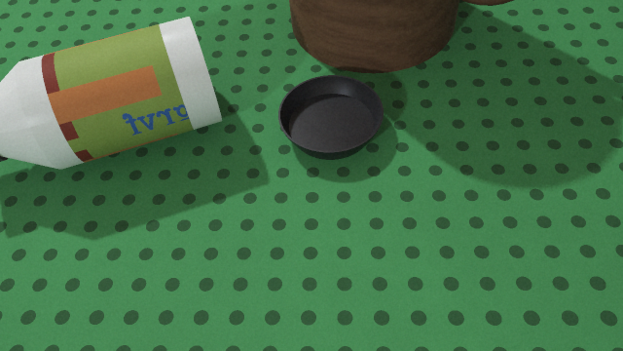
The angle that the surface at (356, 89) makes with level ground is 68°.
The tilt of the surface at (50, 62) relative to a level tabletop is 5°.
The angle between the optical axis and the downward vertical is 37°.
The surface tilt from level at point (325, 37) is 90°.
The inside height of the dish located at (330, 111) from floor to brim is 0.009 m.
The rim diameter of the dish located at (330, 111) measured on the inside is 0.051 m.
